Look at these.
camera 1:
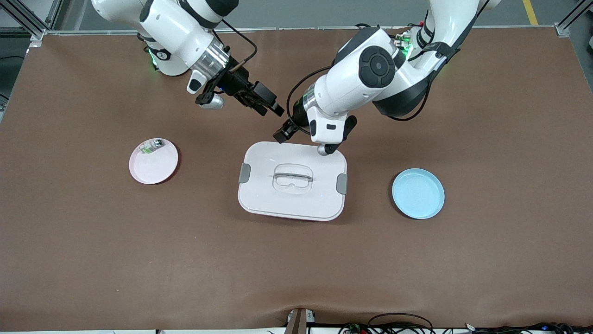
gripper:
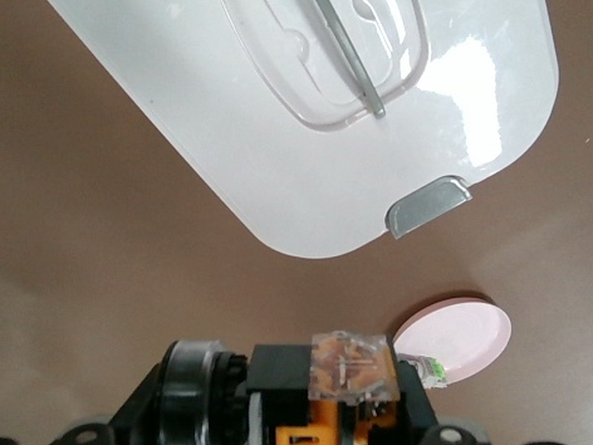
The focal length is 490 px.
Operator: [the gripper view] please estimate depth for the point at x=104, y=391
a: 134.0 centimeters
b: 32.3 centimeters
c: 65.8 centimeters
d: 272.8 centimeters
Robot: c
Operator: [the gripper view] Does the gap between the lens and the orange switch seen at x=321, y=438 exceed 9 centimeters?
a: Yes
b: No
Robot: a
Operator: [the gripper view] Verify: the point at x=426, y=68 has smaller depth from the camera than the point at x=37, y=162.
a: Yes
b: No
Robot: a
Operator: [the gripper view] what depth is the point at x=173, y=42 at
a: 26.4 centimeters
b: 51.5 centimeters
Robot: a
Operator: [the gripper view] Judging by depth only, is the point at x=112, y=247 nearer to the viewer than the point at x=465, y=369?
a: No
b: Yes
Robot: b
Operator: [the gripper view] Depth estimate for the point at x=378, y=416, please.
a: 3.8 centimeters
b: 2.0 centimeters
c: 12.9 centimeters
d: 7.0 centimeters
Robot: c
